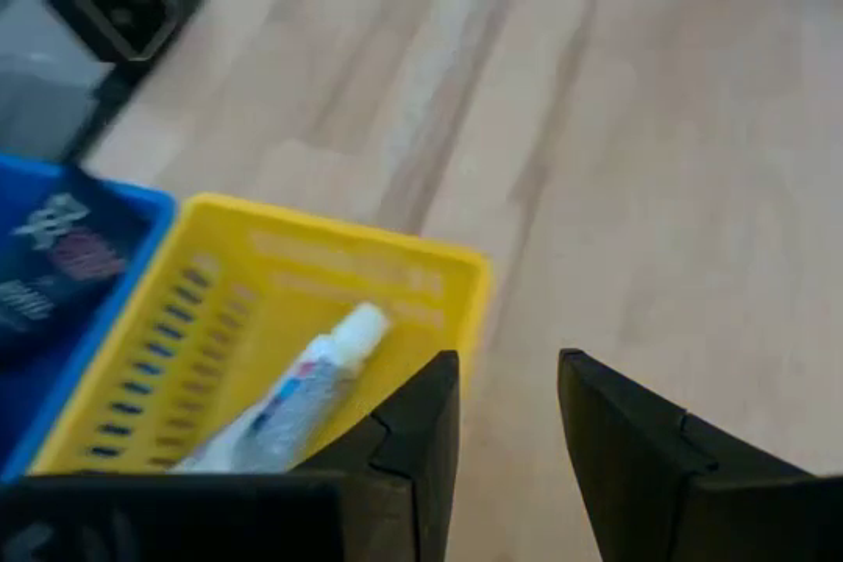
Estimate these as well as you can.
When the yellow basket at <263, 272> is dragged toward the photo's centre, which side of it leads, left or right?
right
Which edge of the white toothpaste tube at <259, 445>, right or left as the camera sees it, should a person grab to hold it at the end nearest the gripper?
right
